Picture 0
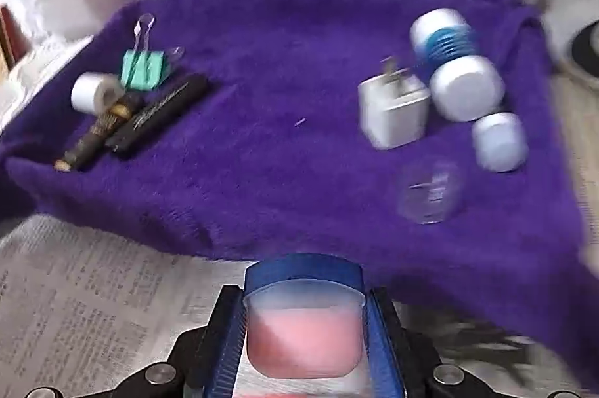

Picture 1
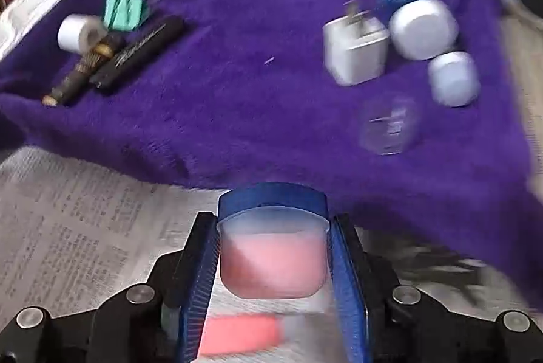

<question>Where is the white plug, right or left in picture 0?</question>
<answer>Right</answer>
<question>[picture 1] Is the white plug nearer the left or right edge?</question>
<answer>Right</answer>
